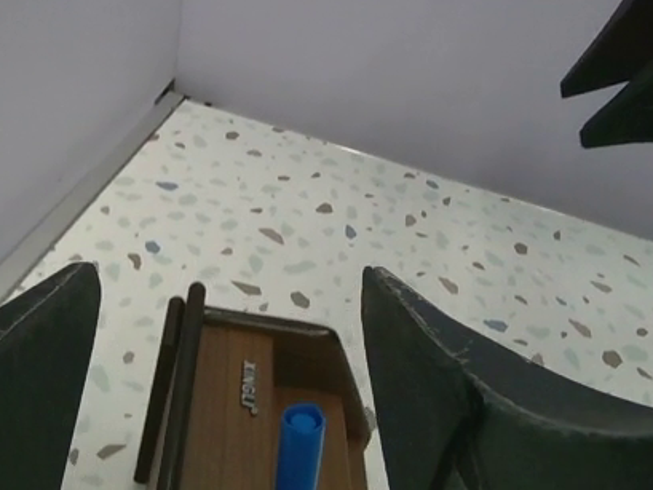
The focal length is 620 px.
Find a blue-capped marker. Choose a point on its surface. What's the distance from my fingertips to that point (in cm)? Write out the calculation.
Where the fingertips would meet: pixel (228, 278), depth ≈ 14.8 cm
Blue-capped marker: pixel (304, 425), depth ≈ 21.4 cm
Ahead = object depth − fingertip depth = 21.4 − 14.8 = 6.6 cm
Right of the fingertips ≈ 2.3 cm
Down from the fingertips ≈ 6.2 cm
Straight-line distance = √(ahead² + right² + down²) = √(6.6² + 2.3² + 6.2²) = 9.3 cm
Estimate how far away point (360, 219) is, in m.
0.623
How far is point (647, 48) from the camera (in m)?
0.386
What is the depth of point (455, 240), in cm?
62.2
